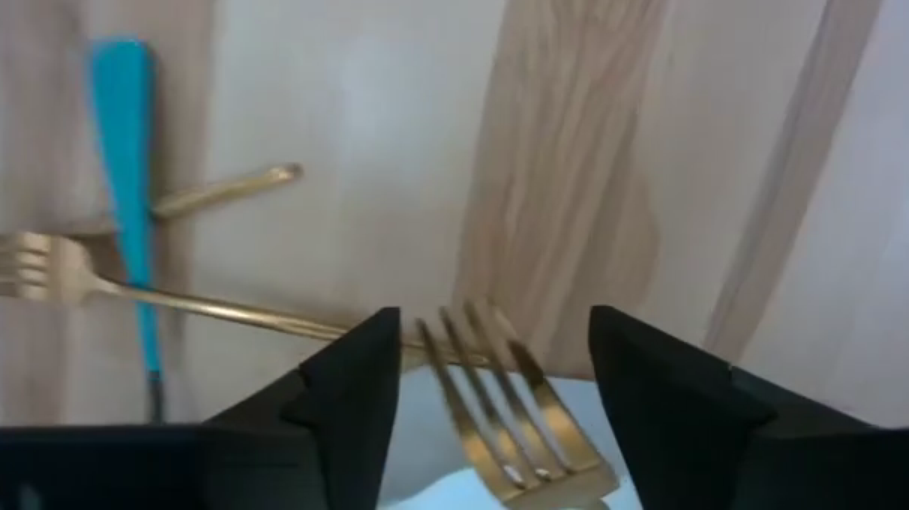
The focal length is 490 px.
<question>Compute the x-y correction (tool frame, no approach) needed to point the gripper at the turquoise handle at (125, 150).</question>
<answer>Left 11.4 cm; up 3.1 cm.</answer>
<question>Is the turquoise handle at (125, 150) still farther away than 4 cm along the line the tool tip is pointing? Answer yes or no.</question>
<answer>Yes.</answer>
